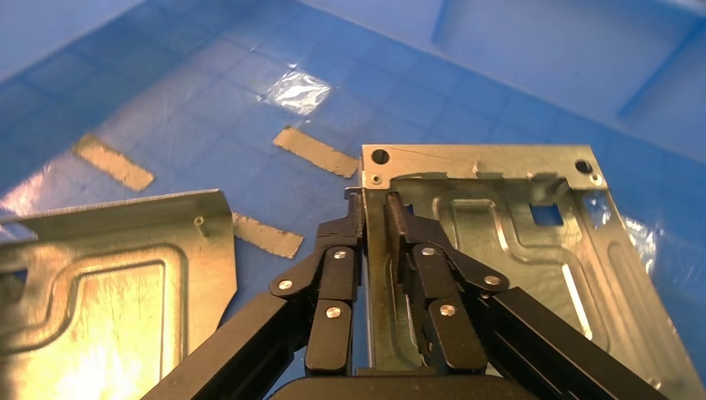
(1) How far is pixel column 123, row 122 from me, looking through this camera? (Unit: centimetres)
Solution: approximately 21.1 centimetres
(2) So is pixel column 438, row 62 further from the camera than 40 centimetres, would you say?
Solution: no
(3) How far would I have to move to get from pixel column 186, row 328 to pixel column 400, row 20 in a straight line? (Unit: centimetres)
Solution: approximately 24.6 centimetres
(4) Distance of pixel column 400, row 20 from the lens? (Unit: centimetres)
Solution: approximately 27.0 centimetres
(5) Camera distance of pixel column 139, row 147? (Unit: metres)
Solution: approximately 0.203 metres
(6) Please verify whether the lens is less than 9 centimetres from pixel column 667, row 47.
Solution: no
